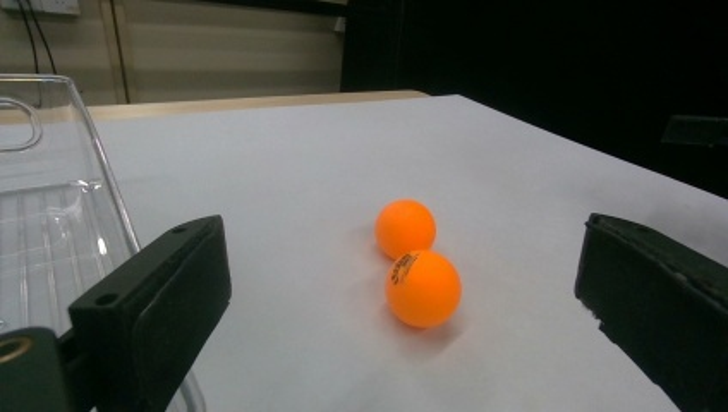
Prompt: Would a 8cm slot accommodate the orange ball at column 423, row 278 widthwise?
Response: Yes.

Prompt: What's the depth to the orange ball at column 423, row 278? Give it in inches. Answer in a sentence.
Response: The range from the camera to the orange ball at column 423, row 278 is 7in.

